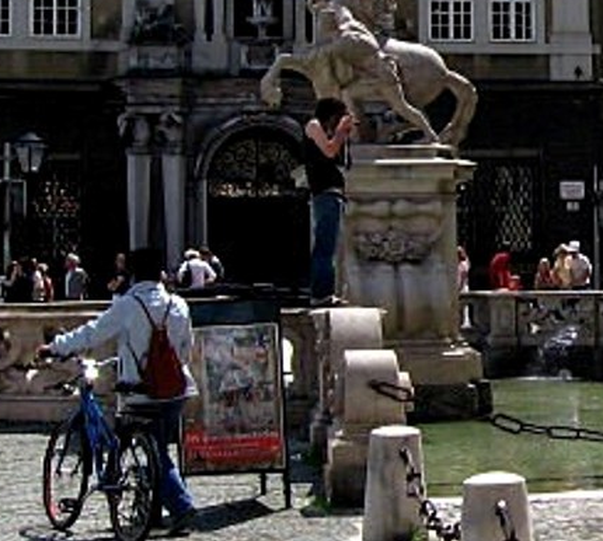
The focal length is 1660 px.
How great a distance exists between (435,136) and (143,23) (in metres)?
27.7

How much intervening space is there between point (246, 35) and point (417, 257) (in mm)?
29044

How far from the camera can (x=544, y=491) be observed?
11979mm

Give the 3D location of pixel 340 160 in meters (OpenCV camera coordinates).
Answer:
(0.36, -1.02, 15.41)

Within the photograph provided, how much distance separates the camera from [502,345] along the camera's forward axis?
24047 millimetres

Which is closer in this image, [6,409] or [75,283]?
[6,409]

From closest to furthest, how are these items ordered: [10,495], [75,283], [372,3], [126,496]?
[126,496] → [10,495] → [372,3] → [75,283]

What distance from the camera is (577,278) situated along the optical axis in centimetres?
2904

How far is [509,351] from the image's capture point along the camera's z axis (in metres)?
24.1

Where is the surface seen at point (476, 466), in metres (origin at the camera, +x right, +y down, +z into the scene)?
(1.38, 1.55, 13.13)

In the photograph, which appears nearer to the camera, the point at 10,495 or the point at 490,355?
the point at 10,495

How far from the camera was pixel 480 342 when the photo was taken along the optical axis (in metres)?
24.1

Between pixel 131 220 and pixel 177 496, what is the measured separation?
32454 millimetres

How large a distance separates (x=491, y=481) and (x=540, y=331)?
1739cm

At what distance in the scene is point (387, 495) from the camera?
30.0ft

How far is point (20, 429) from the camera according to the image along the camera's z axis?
16.7m

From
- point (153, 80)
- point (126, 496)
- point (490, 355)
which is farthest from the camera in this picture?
point (153, 80)

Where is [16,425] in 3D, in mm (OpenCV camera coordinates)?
(-2856, 1552, 16932)

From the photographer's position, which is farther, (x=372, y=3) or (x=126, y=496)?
(x=372, y=3)

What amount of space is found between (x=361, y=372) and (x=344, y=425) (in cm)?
39

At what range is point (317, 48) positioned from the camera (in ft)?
51.2

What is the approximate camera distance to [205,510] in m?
11.0

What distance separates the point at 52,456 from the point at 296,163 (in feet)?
109
